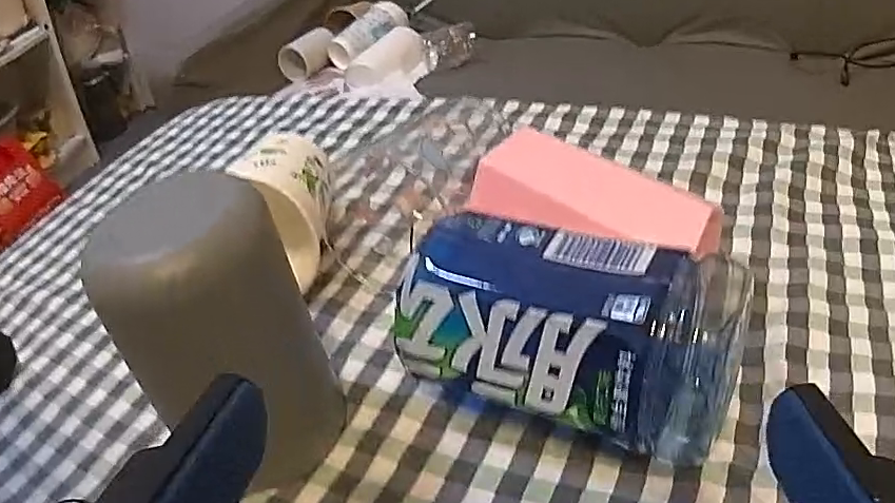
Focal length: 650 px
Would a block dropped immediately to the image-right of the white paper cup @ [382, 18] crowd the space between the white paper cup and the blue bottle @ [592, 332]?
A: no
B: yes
B
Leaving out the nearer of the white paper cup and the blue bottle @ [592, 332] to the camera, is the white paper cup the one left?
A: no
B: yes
B
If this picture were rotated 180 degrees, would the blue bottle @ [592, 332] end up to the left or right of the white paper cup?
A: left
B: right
A
